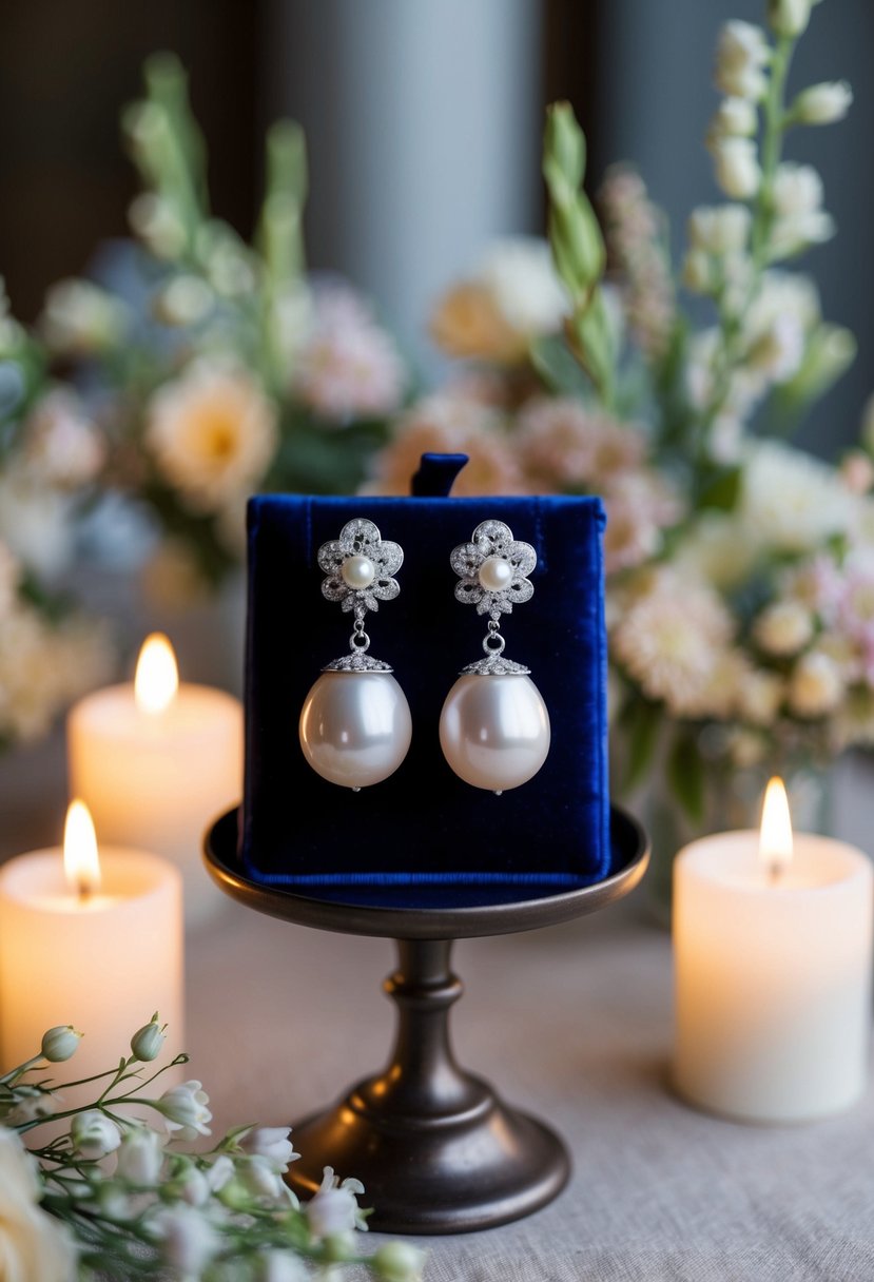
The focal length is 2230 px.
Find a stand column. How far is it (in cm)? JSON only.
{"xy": [432, 1125], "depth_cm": 36.2}
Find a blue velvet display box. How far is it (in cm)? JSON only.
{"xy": [426, 660], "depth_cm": 35.1}
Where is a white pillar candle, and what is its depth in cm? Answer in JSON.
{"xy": [772, 975], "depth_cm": 38.5}
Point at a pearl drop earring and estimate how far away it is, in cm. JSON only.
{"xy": [357, 681], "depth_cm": 33.8}
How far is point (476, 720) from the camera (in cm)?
33.6
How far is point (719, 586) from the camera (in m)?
0.45
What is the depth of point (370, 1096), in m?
0.37
